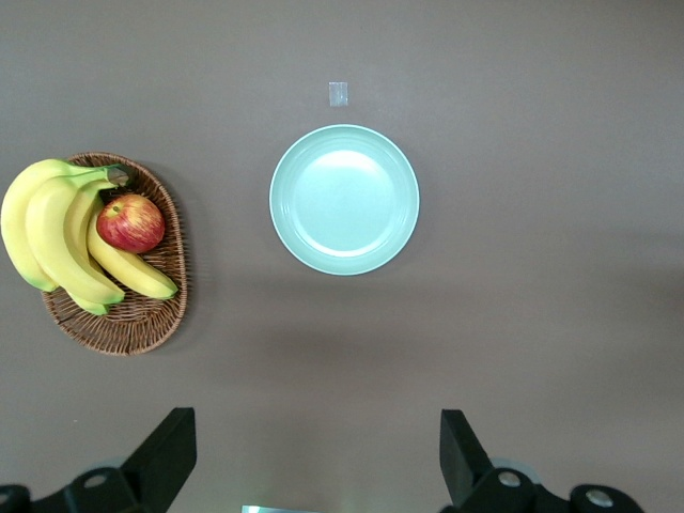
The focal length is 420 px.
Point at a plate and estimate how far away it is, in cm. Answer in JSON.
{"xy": [345, 198], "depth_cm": 56.7}
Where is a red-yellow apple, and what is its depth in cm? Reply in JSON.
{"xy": [131, 224], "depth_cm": 50.5}
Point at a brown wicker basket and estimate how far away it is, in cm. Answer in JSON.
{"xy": [141, 323], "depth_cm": 60.0}
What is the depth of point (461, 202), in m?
0.569
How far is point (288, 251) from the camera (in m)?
0.586
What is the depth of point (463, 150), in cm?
55.6
